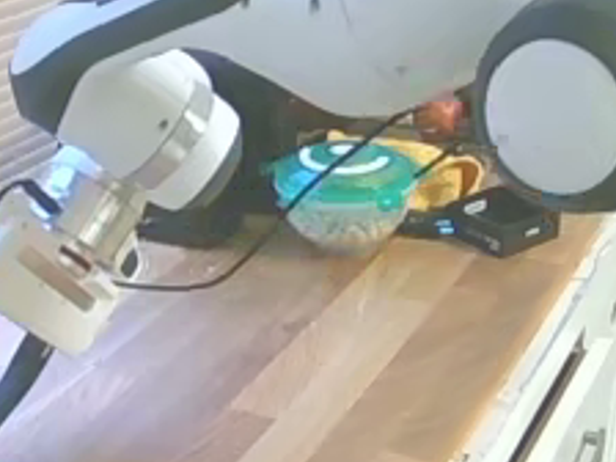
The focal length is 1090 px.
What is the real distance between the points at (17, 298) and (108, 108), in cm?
17.7
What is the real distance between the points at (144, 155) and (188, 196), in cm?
4.8
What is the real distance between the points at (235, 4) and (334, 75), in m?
0.071
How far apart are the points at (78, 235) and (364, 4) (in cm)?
33.8
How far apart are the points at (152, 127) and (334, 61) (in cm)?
18.5
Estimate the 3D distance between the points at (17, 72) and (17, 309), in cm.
18.9
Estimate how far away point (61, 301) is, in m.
0.882
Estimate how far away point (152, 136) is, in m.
0.760
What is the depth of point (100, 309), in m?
0.935
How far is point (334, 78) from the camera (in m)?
0.623
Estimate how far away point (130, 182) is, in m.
0.791
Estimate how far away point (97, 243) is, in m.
0.848
